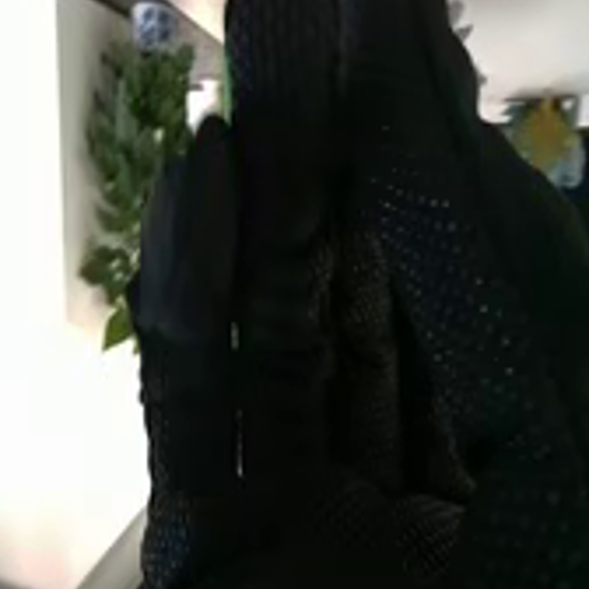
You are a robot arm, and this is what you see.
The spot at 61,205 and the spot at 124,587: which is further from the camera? The spot at 124,587.
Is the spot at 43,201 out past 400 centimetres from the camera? No.
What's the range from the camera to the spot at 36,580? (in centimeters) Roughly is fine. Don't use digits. Two hundred fifty-two centimetres.
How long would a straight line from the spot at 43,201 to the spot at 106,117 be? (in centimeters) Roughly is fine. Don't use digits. Forty-four centimetres.
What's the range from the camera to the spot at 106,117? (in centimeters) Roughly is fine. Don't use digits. Two hundred forty-three centimetres.
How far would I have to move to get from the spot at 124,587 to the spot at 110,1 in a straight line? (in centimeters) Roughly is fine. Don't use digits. Two hundred fourteen centimetres.
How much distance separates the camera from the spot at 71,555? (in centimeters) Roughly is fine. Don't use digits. Two hundred fifty-nine centimetres.
